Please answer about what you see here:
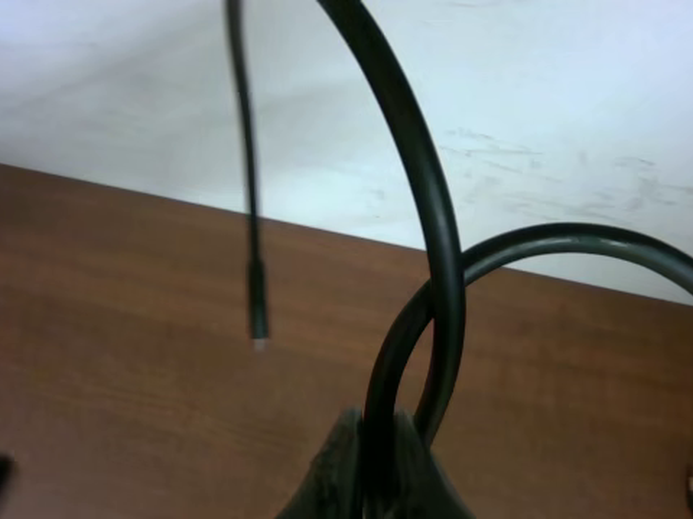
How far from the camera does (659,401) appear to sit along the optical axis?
18.38 inches

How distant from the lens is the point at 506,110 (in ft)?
1.108

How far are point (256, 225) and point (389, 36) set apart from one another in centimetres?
31.9

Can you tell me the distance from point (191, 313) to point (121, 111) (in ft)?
0.715

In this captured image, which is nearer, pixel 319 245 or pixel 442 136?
pixel 442 136

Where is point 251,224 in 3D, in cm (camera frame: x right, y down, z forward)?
(-11.3, -4.3, 57.6)

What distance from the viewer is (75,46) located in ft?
1.311

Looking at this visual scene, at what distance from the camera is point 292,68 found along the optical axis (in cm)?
35.7

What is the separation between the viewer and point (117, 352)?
0.515 m

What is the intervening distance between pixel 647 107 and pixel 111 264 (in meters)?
0.554

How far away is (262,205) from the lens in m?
0.561

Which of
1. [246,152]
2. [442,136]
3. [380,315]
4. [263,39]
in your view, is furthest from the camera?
[380,315]

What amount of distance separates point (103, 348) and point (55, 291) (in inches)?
3.73

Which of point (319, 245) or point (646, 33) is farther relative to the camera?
point (319, 245)

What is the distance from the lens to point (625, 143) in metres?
0.334

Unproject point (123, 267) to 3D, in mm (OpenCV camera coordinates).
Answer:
(-257, 9, 561)

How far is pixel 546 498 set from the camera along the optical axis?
0.432 m
